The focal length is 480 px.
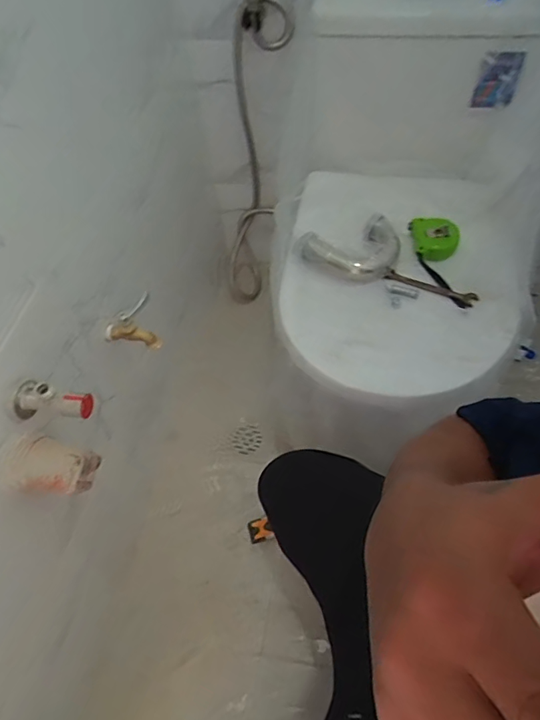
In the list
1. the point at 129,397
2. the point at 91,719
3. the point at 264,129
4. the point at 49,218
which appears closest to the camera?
the point at 91,719

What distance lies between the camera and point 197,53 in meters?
0.89

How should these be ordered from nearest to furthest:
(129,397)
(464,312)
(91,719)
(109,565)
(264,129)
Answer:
(464,312), (91,719), (109,565), (264,129), (129,397)

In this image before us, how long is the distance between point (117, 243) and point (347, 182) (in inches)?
27.46

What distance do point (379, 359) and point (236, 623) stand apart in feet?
1.75

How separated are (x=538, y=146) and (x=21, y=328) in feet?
2.79

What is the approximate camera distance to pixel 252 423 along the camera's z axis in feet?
3.44

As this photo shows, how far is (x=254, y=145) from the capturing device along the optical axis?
101.6cm

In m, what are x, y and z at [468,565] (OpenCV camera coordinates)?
(0.065, 0.067, 0.158)

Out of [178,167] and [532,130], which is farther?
[178,167]

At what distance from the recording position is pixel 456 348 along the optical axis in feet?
2.11

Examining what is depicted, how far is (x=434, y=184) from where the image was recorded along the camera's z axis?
0.81m

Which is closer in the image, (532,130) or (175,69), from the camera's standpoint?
(532,130)

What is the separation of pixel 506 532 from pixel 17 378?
1.706 feet

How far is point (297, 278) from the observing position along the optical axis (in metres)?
0.70

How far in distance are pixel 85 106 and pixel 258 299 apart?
1.938 ft

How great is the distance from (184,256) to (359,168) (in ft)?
1.98

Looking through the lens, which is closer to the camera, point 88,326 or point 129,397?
point 88,326

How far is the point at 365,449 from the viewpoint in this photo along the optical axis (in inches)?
28.36

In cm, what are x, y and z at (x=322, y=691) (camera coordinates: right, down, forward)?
(8.4, 53.1, 77.5)

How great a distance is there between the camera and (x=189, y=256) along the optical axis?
1.24 metres

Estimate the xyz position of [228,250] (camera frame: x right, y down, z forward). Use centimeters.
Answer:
(-10.8, -28.2, 124.9)

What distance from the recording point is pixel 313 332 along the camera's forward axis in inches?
26.25
